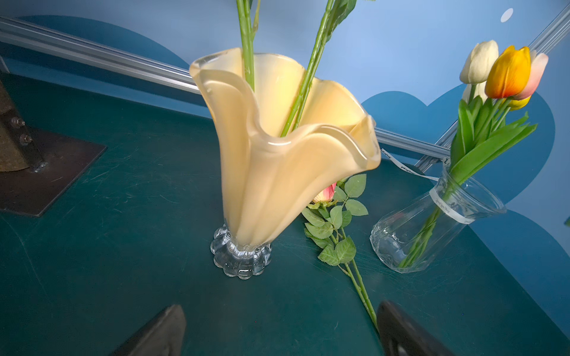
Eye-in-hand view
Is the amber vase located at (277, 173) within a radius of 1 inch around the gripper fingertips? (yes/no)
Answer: No
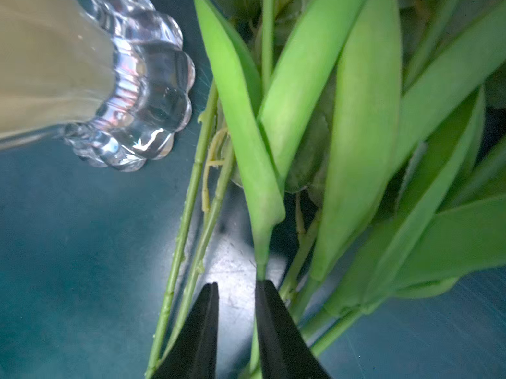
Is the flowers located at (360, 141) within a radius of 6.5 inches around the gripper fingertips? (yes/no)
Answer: Yes
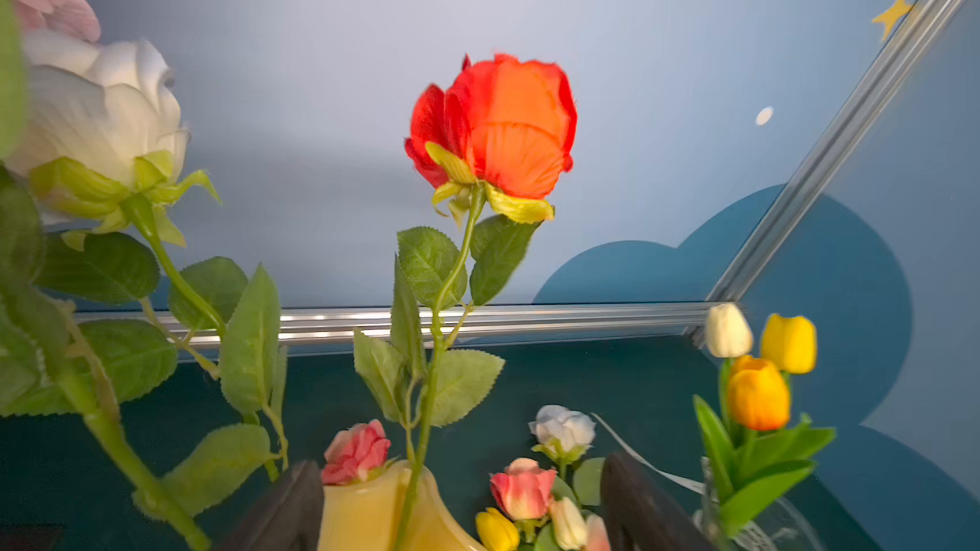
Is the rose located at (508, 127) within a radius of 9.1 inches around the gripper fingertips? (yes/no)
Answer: Yes
